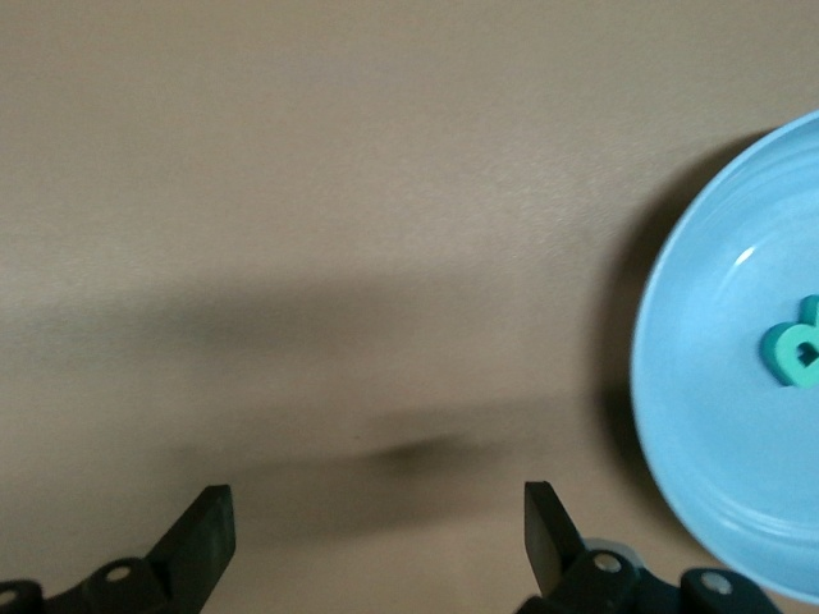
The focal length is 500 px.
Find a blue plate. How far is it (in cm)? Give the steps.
Position in the image: (717, 384)
Opposite edges: (724, 168), (724, 562)
Size in the image = 562 − 168 = 394 px
True size ≈ 14.8 cm
Depth = focal length × true size / size in the image = 500 × 14.8 / 394 = 18.8 cm
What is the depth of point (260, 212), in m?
0.199
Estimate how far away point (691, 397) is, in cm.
20.2
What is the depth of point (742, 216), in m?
0.194
